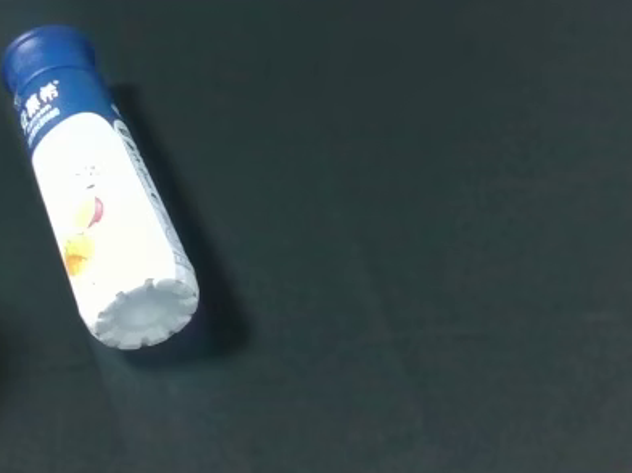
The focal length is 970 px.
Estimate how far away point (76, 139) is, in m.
0.441
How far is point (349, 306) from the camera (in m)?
0.433
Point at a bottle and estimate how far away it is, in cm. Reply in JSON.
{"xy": [126, 261], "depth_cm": 39.5}
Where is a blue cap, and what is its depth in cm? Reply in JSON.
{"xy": [50, 47], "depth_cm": 48.7}
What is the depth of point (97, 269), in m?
0.397
